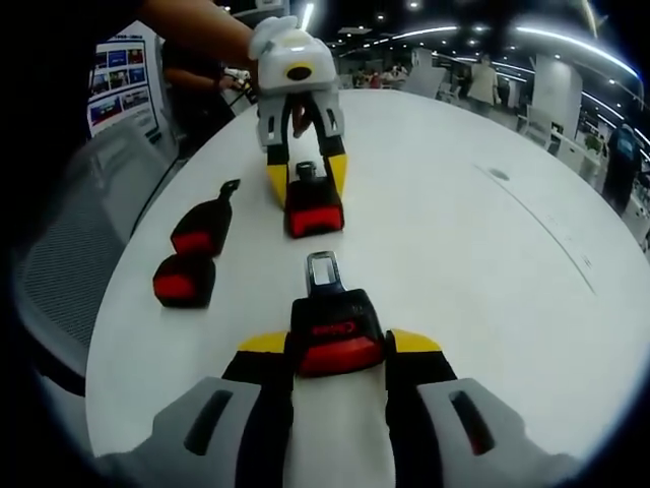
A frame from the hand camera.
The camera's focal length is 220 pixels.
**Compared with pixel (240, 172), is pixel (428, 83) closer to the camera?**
no

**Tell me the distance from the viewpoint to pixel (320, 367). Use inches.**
It's 3.9 in away.

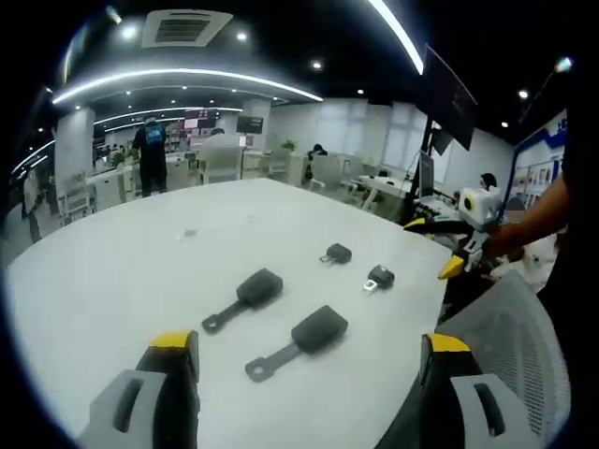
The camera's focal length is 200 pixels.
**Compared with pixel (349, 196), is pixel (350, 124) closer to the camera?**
no

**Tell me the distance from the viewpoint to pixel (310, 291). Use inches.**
It's 14.2 in away.

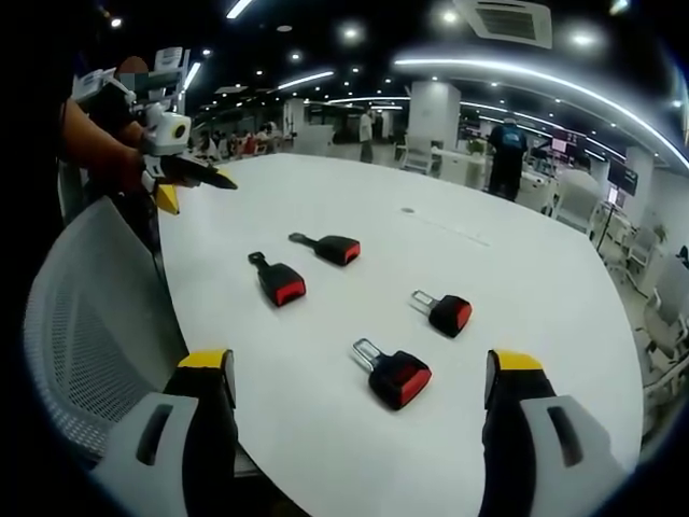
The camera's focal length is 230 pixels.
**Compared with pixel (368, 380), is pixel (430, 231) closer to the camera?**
no

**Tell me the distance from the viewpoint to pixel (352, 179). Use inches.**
It's 40.6 in away.

